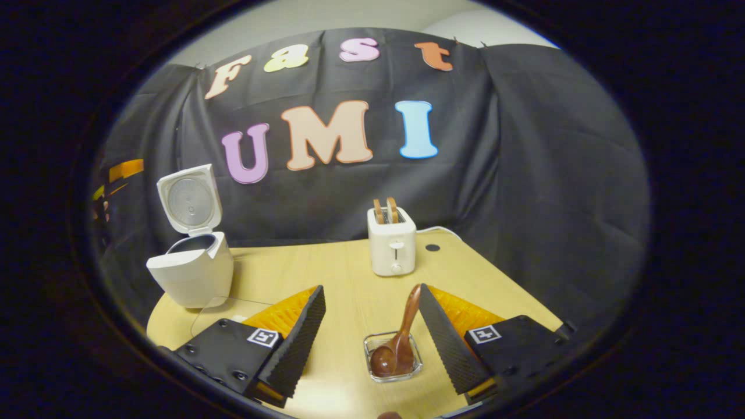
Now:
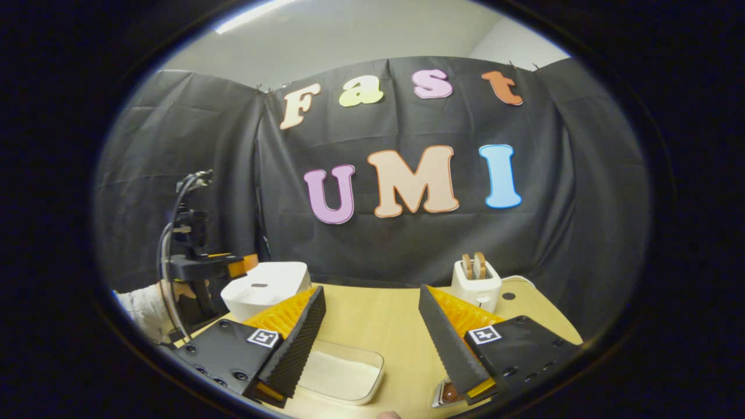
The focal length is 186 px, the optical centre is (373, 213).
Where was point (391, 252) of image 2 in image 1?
[306, 208]
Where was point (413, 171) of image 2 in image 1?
[325, 124]
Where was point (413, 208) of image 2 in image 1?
[325, 159]
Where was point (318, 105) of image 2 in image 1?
[244, 73]
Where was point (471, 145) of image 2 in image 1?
[387, 100]
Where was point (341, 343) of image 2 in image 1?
[263, 302]
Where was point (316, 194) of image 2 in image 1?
[233, 155]
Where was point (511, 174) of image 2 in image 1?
[428, 127]
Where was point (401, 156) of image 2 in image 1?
[314, 111]
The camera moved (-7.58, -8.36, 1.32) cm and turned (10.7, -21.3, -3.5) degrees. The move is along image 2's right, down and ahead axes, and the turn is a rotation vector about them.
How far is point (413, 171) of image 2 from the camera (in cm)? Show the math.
In image 1: (325, 124)
Lens distortion: too large to triangulate
Depth by eye ≈ 75.5 cm
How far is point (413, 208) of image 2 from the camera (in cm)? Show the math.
In image 1: (325, 159)
Lens distortion: too large to triangulate
Depth by eye ≈ 77.5 cm
